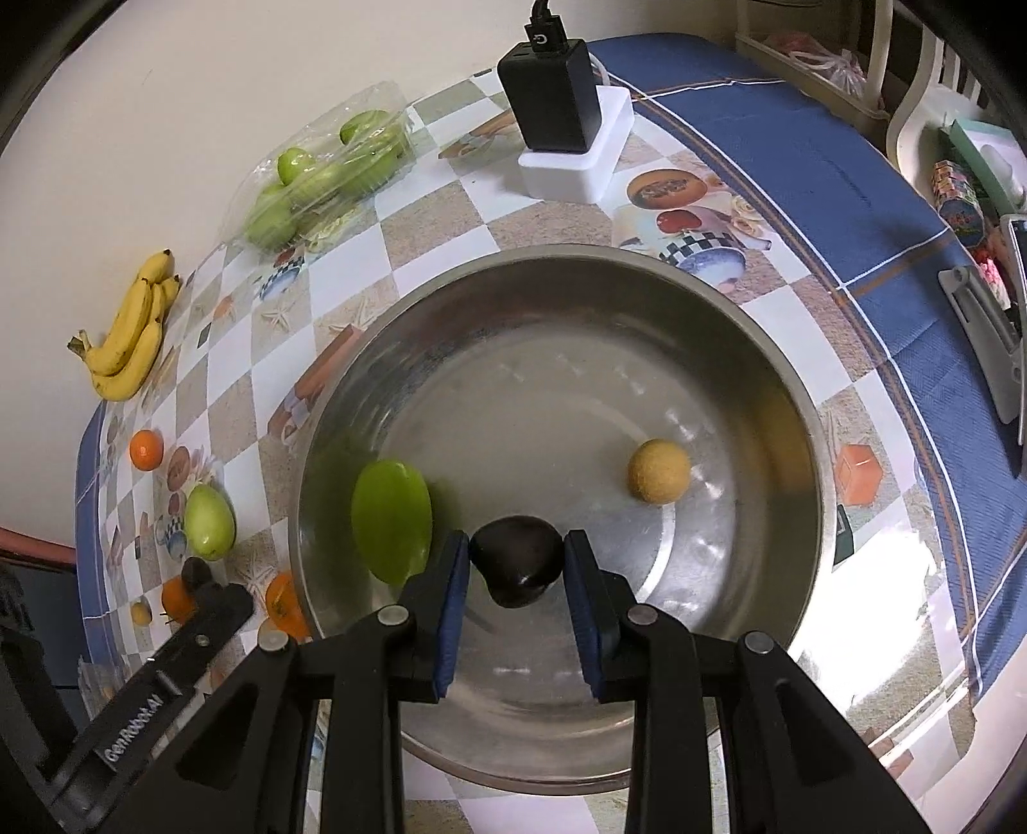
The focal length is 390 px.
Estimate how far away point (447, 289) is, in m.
0.174
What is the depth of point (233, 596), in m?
0.136
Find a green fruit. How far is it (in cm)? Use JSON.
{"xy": [390, 520], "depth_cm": 15.6}
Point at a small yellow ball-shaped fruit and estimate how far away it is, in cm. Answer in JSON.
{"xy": [660, 470], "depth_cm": 14.0}
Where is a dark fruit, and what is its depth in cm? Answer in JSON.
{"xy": [517, 568], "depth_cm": 11.4}
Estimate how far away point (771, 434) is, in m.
0.135
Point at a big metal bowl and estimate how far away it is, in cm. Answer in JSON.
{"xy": [758, 360], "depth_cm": 13.0}
